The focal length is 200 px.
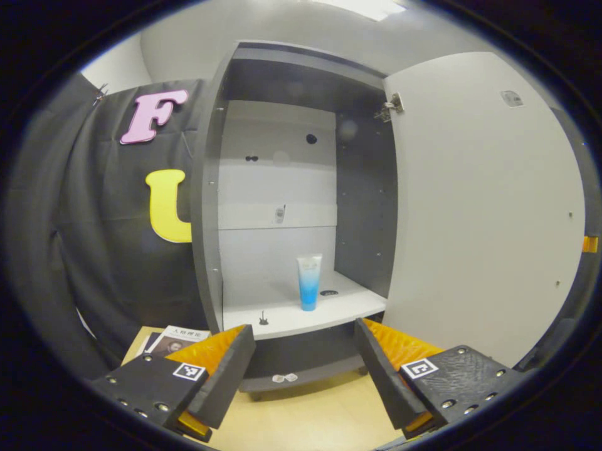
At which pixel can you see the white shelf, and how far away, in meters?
(290, 316), 0.365 meters

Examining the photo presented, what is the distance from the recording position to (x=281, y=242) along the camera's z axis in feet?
2.007

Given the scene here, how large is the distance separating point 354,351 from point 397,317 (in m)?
0.225

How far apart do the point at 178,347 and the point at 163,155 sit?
32.50 inches

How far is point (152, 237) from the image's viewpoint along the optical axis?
0.641 m

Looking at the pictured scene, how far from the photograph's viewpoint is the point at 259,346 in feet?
1.645

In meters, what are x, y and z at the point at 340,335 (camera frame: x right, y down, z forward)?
(0.131, 0.414, 0.563)

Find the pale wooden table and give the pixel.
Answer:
[309,420]

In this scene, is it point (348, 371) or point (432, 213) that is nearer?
point (432, 213)

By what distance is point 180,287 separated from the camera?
690 mm

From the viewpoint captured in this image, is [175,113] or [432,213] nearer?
[432,213]

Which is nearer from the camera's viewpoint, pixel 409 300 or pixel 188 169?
pixel 409 300

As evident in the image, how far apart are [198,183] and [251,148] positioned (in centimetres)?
38.3

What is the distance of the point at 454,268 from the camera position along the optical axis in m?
0.255

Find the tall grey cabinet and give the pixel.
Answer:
(209, 206)

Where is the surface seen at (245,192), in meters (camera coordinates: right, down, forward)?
(-0.161, -0.109, 0.560)

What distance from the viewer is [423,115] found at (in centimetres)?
26.9

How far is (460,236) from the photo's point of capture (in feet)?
0.804

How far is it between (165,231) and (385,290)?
0.786m

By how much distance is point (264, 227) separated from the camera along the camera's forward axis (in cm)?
58.8

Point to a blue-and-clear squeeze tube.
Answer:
(309, 282)
